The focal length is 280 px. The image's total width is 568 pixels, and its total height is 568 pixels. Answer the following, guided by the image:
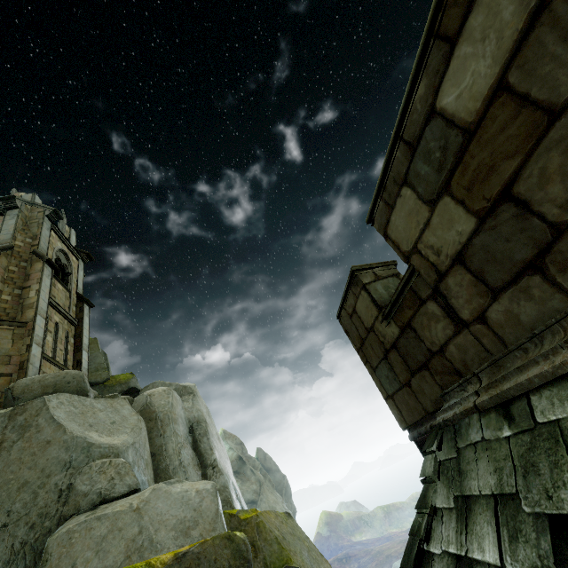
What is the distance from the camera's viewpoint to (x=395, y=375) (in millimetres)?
3684

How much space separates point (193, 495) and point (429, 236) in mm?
9547

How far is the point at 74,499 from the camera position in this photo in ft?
25.7

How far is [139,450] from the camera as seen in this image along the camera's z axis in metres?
10.8

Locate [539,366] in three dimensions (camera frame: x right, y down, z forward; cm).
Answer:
(153, 50, 170)

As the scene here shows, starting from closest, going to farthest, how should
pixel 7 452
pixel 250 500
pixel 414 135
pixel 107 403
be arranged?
pixel 414 135
pixel 7 452
pixel 107 403
pixel 250 500

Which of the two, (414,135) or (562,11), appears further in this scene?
(414,135)

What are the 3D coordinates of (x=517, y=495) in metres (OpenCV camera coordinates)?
(1.38, 1.25, 1.67)

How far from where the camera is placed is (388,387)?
13.0 ft

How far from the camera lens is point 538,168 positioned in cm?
158

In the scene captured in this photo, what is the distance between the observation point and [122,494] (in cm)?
803

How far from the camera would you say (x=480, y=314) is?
2223 millimetres

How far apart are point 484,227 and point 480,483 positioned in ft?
5.91

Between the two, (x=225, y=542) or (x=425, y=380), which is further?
(x=225, y=542)

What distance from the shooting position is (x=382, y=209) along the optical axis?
295 centimetres

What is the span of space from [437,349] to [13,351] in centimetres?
1697

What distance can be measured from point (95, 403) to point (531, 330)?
46.2 feet

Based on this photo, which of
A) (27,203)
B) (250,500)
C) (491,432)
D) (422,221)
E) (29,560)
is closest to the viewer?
(491,432)

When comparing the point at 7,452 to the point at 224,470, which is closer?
the point at 7,452

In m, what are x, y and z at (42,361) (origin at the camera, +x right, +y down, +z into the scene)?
(-12.12, 3.89, 14.23)

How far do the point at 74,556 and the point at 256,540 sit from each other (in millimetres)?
6476

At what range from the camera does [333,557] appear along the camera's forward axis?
54.0 metres

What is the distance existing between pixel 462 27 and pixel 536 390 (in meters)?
2.25
